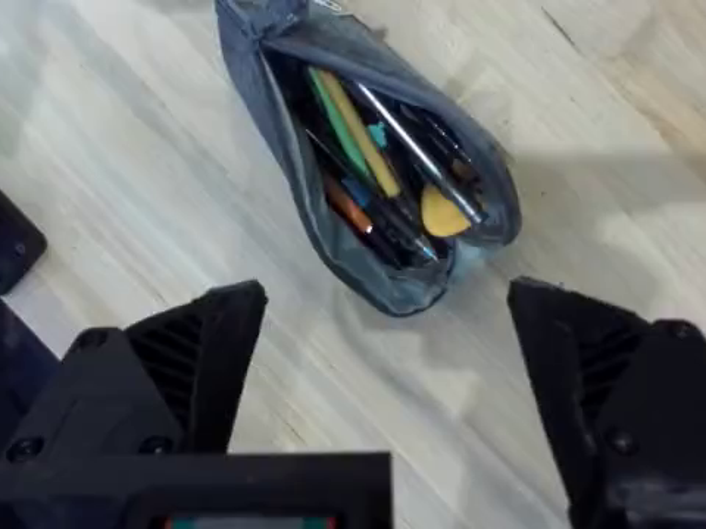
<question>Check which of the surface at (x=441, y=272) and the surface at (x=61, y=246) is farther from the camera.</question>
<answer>the surface at (x=61, y=246)</answer>
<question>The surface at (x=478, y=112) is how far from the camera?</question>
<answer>approximately 35.0 cm</answer>
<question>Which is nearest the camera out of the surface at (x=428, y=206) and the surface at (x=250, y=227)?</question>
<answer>the surface at (x=428, y=206)</answer>
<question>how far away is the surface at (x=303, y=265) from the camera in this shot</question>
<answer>approximately 39.9 cm</answer>
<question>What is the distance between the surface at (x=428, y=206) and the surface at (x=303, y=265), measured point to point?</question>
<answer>approximately 10.8 cm</answer>
